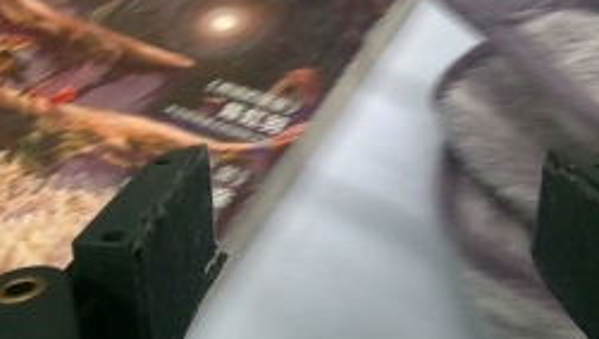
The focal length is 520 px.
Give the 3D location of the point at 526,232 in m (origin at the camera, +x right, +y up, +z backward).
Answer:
(0.066, -0.018, -0.146)

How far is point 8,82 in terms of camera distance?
21.1 centimetres

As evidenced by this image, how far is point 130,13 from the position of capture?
0.760 feet

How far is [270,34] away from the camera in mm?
213

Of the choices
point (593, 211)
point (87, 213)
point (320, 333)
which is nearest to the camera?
point (593, 211)

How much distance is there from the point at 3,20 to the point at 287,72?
0.445ft

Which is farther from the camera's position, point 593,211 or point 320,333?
point 320,333

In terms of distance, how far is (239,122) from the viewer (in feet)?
0.605

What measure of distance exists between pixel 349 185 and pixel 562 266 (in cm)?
9.6

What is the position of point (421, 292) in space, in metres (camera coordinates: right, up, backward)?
(0.036, -0.037, -0.153)

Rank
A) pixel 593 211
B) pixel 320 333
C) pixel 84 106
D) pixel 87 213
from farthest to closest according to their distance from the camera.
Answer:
pixel 84 106, pixel 87 213, pixel 320 333, pixel 593 211

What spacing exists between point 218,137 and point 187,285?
10.1cm

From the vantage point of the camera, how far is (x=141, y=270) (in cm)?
6.9

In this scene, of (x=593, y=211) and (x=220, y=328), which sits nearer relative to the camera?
(x=593, y=211)

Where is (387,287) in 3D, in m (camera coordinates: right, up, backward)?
(0.027, -0.035, -0.155)

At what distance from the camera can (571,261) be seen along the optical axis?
0.275ft

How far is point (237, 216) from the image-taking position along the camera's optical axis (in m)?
0.161

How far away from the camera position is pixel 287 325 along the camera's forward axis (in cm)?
15.0

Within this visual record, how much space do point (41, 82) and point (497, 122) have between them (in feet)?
0.562

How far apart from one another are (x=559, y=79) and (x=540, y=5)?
0.067ft

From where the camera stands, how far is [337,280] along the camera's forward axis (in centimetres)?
15.8

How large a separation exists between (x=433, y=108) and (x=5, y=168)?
154mm

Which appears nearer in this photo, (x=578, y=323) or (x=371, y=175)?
(x=578, y=323)
